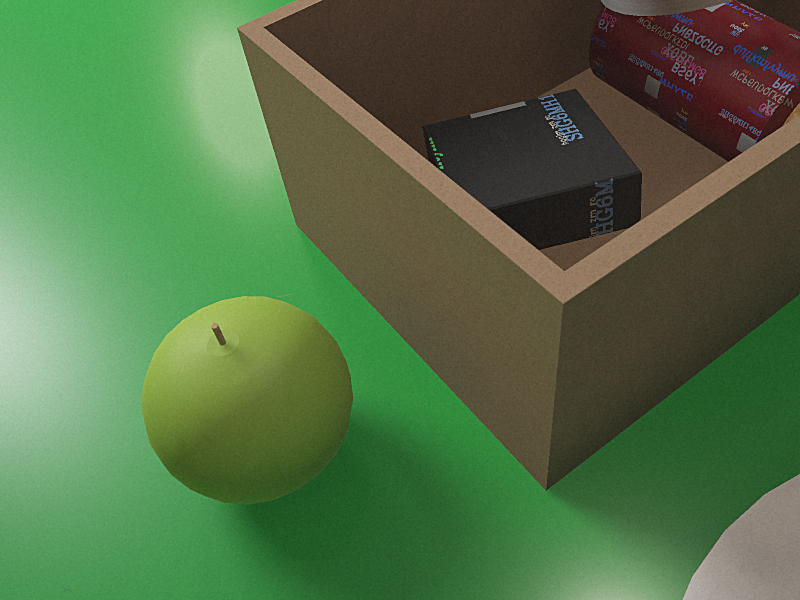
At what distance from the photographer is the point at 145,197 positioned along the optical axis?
44.6cm

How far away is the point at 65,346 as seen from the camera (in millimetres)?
381

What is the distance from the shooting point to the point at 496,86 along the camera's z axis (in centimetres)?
43.3

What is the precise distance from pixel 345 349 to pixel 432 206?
12.6cm

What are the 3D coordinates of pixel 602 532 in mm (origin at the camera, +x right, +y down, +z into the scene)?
(78, 89, 292)

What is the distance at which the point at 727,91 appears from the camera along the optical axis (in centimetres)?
34.7

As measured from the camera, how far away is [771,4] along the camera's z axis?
0.439m

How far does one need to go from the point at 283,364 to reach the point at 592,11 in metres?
0.300

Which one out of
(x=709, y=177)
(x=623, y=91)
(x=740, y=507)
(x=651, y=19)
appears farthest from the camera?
(x=623, y=91)

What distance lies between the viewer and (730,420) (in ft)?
1.036

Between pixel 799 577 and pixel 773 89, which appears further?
pixel 773 89

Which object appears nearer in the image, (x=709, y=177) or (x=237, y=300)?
(x=709, y=177)

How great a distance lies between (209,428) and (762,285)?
0.225 meters

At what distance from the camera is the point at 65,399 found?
1.180 ft

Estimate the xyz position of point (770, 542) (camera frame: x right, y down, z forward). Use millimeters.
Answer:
(131, 86, 268)

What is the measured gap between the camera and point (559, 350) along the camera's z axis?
230mm
